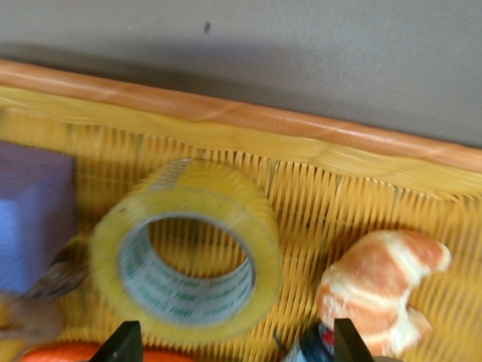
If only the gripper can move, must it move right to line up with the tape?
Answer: No
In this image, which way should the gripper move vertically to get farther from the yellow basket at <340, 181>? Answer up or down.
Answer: Down
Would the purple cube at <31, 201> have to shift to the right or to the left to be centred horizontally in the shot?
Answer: Right
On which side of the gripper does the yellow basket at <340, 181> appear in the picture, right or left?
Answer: Right
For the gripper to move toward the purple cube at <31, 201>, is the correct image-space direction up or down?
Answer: Up
